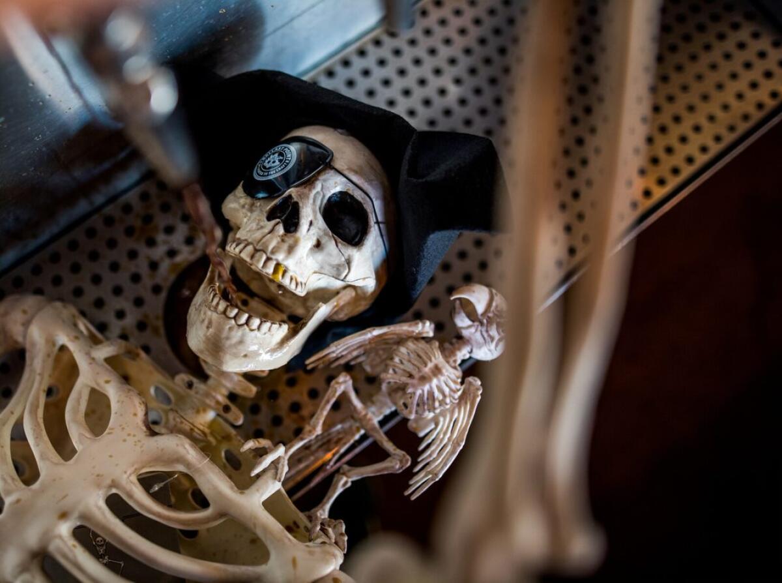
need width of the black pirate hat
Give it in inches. Around 10.3 in, I'd say.
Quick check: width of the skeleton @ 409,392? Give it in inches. Around 4.7 in across.
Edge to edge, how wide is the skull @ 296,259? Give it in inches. It's about 5.2 in across.
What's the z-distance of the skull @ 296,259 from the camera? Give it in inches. The skull @ 296,259 sits about 33.3 in away.
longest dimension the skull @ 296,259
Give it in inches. I make the skull @ 296,259 about 7.8 in.
